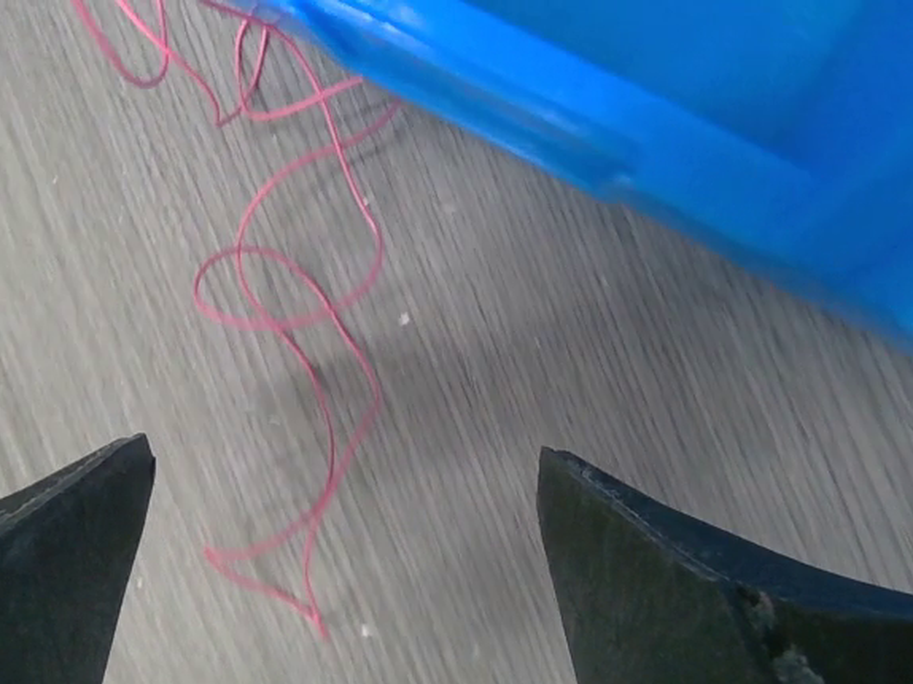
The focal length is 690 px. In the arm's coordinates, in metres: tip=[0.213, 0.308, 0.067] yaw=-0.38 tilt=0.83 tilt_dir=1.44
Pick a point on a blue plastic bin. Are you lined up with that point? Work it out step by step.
Blue plastic bin: pixel (872, 142)
Spot straight below the gripper: (389, 428)
Offset right in the image ≈ 0.089 m
Offset up in the image ≈ 0.057 m
Image right, in the arm's axes = (cos(yaw), sin(yaw)) = (cos(-0.38), sin(-0.38)) = (0.929, -0.371)
Image up, in the arm's axes = (-sin(yaw), cos(yaw)) = (0.371, 0.929)
Move = offset right × image right + offset up × image up = 0.089 × (0.929, -0.371) + 0.057 × (0.371, 0.929) = (0.104, 0.020) m
Goal = tip + move = (0.213, 0.308) + (0.104, 0.020) = (0.317, 0.328) m
Distance to move = √(0.104² + 0.020²) = 0.106 m
Lined up (within 0.02 m)? 0.106 ≥ 0.02, so no
